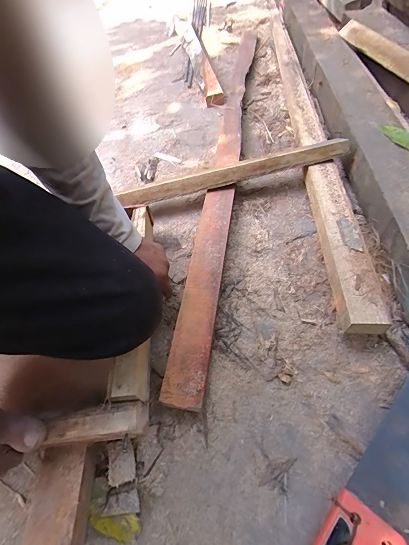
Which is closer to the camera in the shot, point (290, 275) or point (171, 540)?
point (171, 540)

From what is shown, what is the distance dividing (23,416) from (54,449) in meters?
0.08

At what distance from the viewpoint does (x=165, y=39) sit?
1.27m

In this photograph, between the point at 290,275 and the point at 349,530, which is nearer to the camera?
the point at 349,530

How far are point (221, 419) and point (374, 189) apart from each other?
501 mm

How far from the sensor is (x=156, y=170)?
79.0 cm

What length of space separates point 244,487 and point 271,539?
0.189 feet

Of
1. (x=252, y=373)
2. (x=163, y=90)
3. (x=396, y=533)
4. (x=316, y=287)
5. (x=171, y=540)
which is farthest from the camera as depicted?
(x=163, y=90)

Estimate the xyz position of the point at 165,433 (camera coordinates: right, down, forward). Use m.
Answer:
(-0.055, 0.230, 0.430)

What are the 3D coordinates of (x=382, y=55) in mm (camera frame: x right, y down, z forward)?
(497, -608, 819)

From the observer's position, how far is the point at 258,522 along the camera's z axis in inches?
14.60

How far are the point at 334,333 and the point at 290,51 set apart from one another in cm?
106.1

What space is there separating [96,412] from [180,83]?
1068mm

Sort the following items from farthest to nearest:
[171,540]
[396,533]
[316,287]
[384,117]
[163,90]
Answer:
[163,90] > [384,117] > [316,287] > [171,540] > [396,533]

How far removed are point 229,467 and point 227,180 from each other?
20.21 inches

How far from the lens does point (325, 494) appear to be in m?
0.38

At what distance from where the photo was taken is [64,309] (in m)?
0.28

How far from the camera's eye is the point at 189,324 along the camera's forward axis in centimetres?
47.5

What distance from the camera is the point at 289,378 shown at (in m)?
0.45

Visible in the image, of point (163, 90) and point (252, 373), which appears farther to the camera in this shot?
point (163, 90)

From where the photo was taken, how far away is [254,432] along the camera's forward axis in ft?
1.39

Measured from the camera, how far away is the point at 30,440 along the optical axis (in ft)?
1.10

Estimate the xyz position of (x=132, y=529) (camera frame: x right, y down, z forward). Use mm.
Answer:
(-89, 320, 376)
